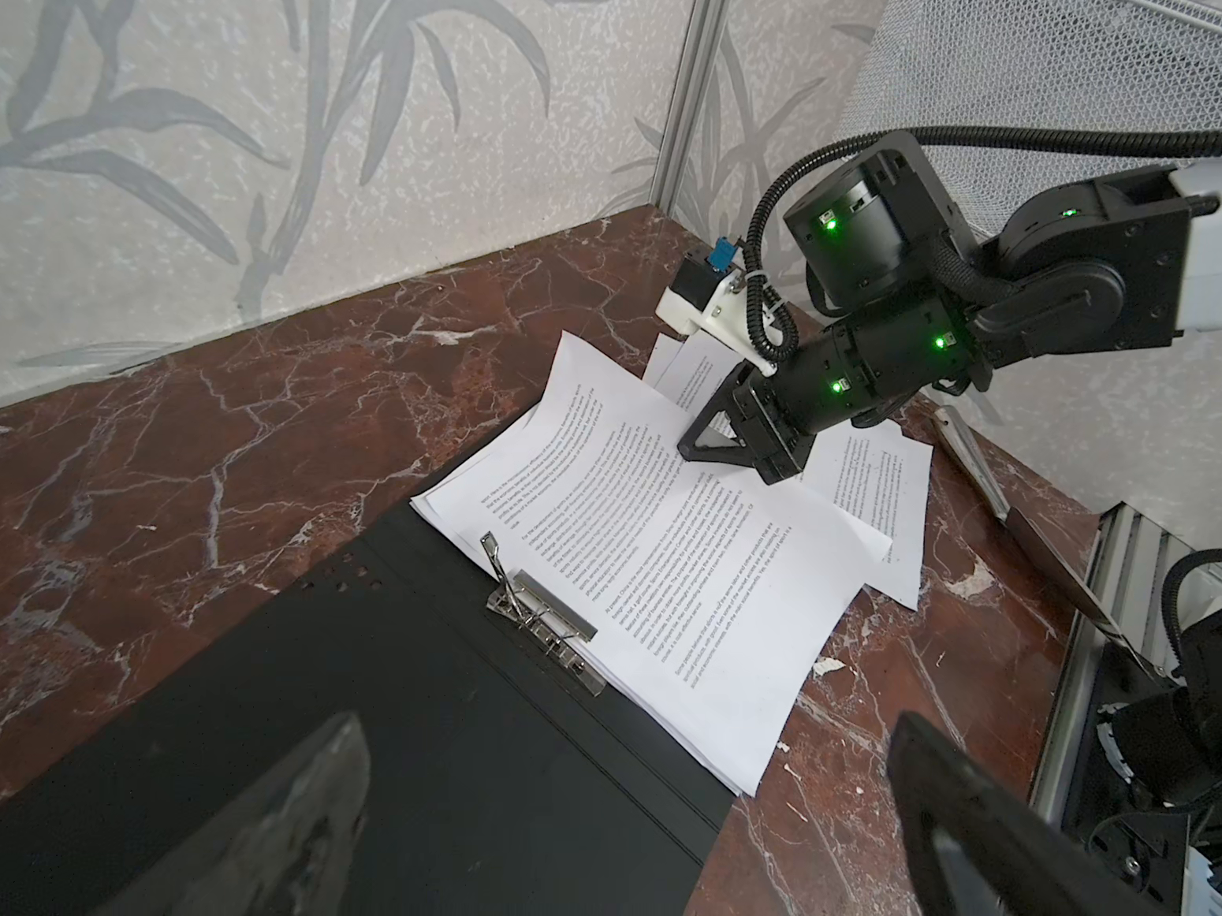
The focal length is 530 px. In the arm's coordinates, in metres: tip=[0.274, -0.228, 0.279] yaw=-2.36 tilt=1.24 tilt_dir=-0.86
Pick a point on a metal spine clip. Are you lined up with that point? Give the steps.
Metal spine clip: pixel (537, 612)
Spot straight below the gripper: (520, 911)
Offset right in the image: about -0.009 m (measured in the arm's xy plane; from this camera angle, the point appears right of the landing spot)
Offset up in the image: about 0.153 m
Image right, in the arm's axes = (cos(yaw), sin(yaw)) = (cos(-2.36), sin(-2.36)) = (-0.710, -0.704)
Image up, in the arm's axes = (-sin(yaw), cos(yaw)) = (0.704, -0.710)
Move = offset right * image right + offset up * image up = -0.009 * (-0.710, -0.704) + 0.153 * (0.704, -0.710) = (0.114, -0.102) m
New position = tip + move = (0.274, -0.228) + (0.114, -0.102) = (0.388, -0.330) m
Length of the move = sqrt(0.114^2 + (-0.102)^2) = 0.153 m
Lined up (within 0.02 m)? 0.153 >= 0.02, so no
